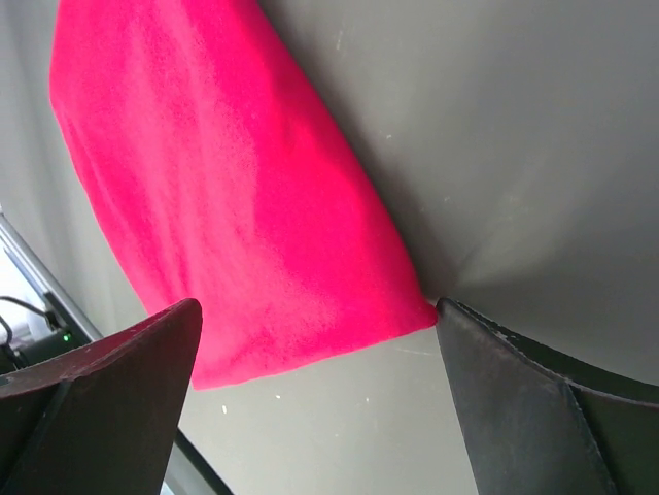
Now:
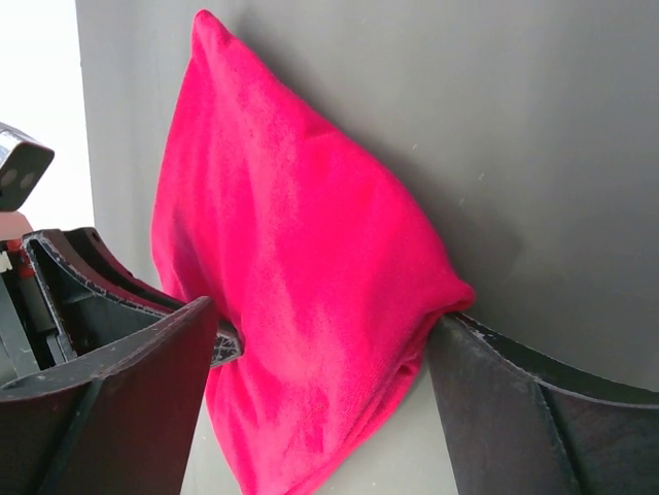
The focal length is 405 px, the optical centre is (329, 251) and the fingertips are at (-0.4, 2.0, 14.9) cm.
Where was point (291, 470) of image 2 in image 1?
[240, 376]
